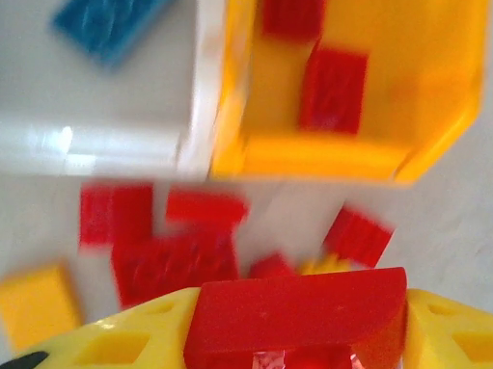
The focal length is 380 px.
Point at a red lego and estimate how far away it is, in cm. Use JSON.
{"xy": [334, 85], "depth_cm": 21.3}
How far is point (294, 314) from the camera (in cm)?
7.7
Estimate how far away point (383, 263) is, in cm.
26.2
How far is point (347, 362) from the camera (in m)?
0.07
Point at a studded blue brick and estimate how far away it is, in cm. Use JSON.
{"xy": [108, 14], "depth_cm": 17.8}
